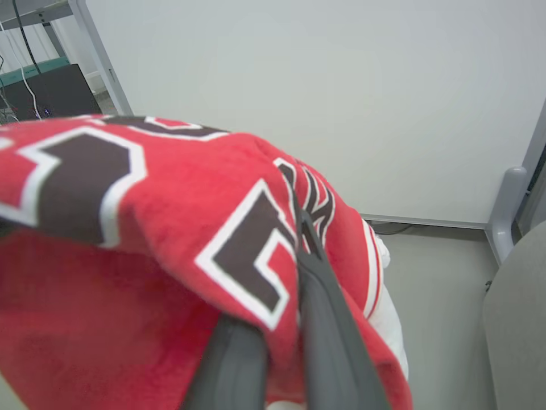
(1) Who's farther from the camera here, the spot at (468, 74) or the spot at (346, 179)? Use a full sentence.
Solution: Comparing how far the spot at (468, 74) and the spot at (346, 179) are from the camera, the farther is the spot at (346, 179).
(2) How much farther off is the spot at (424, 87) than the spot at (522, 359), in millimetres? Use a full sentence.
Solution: The spot at (424, 87) is more remote from the camera than the spot at (522, 359) by 215 millimeters.
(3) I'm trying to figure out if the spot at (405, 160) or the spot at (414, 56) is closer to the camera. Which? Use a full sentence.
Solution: Comparing the spot at (405, 160) with the spot at (414, 56), the nearer to the camera is the spot at (414, 56).
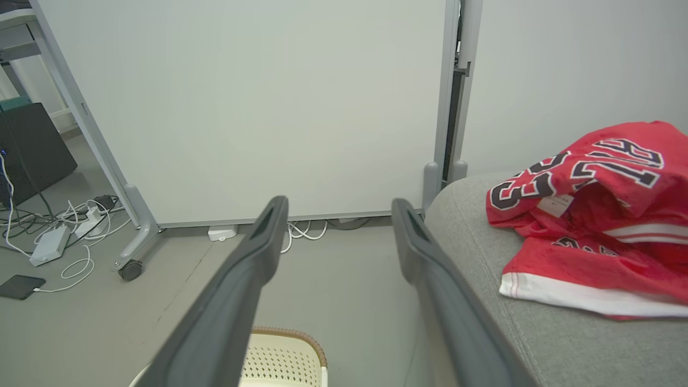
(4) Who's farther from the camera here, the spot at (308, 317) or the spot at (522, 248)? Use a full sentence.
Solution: Comparing how far the spot at (308, 317) and the spot at (522, 248) are from the camera, the farther is the spot at (308, 317).
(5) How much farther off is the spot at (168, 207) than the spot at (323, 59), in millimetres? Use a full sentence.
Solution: The spot at (168, 207) is more remote from the camera than the spot at (323, 59) by 255 millimeters.
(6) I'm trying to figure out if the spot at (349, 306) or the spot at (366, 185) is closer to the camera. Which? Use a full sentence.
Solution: Comparing the spot at (349, 306) with the spot at (366, 185), the nearer to the camera is the spot at (349, 306).
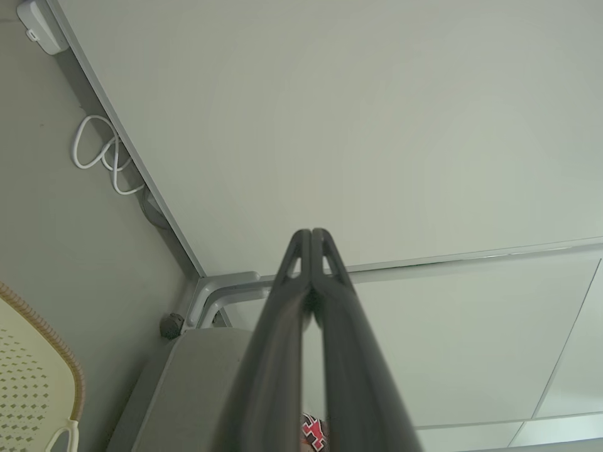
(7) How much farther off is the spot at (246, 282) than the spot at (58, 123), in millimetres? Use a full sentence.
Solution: The spot at (246, 282) is more remote from the camera than the spot at (58, 123) by 308 millimeters.
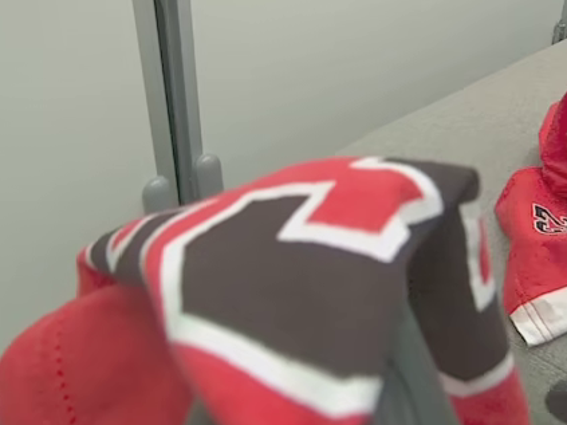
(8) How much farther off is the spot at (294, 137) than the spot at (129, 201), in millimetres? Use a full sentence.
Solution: The spot at (294, 137) is more remote from the camera than the spot at (129, 201) by 172 millimeters.
